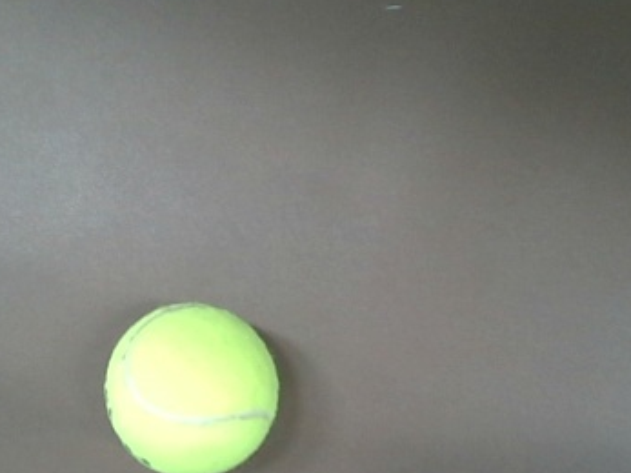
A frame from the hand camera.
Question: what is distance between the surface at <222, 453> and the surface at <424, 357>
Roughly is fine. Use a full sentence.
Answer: As the crow flies, the surface at <222, 453> to the surface at <424, 357> is 10 cm.

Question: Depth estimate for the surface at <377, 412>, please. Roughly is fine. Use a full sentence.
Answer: The surface at <377, 412> is at a depth of 29 cm.

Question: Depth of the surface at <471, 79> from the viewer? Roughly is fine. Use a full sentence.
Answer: The scene depth at the surface at <471, 79> is 31 cm.

